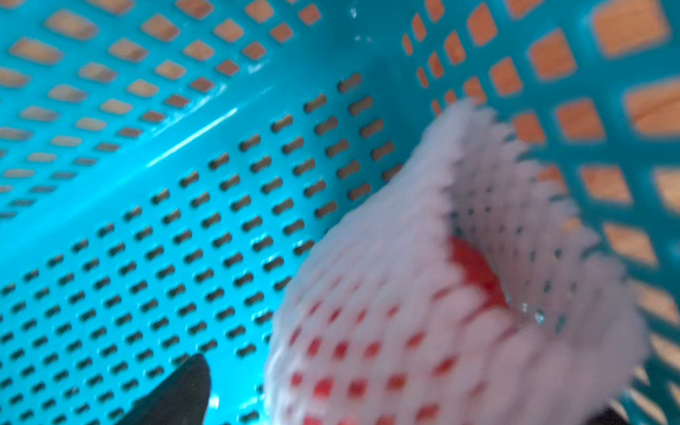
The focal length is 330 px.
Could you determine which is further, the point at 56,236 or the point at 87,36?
the point at 56,236

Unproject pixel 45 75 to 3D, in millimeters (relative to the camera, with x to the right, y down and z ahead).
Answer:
(-71, -31, 85)

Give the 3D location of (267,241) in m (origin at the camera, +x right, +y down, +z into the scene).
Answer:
(-0.029, 0.011, 0.145)

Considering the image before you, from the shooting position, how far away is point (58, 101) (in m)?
0.096

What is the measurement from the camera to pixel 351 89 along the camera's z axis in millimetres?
121

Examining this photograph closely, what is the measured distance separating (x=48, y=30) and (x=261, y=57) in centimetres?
5.8

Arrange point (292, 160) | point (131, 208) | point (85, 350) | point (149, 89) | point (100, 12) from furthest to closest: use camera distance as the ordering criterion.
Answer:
point (85, 350)
point (131, 208)
point (292, 160)
point (149, 89)
point (100, 12)

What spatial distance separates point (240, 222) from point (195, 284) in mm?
35

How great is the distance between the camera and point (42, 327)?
0.175 m

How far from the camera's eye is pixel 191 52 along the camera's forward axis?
0.333 feet

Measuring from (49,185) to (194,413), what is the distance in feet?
0.335

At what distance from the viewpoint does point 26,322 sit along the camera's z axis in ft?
0.580

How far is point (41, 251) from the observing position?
16.4cm

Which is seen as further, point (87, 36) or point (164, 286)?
point (164, 286)

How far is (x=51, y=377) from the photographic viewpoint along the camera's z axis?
7.13 inches

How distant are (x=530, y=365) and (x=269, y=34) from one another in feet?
0.361

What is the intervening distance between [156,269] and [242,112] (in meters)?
0.076

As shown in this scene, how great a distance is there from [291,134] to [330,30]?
0.038 metres

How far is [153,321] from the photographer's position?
163 millimetres

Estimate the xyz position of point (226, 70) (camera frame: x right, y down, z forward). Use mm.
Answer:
(-39, -47, 117)

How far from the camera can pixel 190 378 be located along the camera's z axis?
93mm

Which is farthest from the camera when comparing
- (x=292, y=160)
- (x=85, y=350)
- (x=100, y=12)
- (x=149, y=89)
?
(x=85, y=350)

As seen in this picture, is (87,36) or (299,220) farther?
(299,220)
